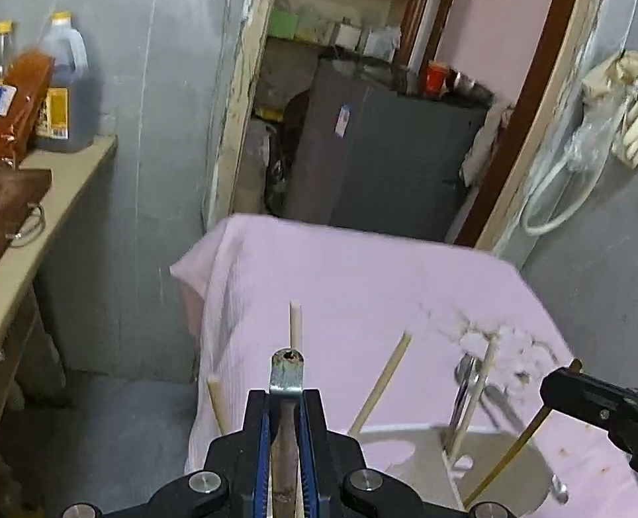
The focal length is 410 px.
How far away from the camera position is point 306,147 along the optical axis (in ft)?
5.099

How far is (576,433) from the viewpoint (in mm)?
387

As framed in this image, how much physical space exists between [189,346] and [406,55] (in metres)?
1.657

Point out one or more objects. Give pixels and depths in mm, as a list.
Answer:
- flat metal utensil handle (287,370): 119 mm
- kitchen counter (16,265): 363 mm
- thin yellow-brown chopstick (511,456): 178 mm
- white utensil holder (395,450): 204 mm
- grey cabinet (388,162): 1249 mm

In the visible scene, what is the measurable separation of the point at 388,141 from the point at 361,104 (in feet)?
0.480

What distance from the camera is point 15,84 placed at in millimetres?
487

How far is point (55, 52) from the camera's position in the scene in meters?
0.506

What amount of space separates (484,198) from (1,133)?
1.129 meters

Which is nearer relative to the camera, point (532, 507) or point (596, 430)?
point (532, 507)

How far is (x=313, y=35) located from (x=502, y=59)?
927 millimetres

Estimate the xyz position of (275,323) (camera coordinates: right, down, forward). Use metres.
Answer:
(-0.044, 0.065, 0.409)

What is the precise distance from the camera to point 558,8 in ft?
2.463

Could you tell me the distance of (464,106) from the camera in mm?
1227

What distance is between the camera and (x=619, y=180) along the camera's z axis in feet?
2.473

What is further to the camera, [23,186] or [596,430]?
[23,186]

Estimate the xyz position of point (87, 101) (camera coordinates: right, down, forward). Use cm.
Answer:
(-39.4, -28.7, 59.2)

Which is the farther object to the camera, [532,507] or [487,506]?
[532,507]

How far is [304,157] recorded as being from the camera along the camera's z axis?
1.569m
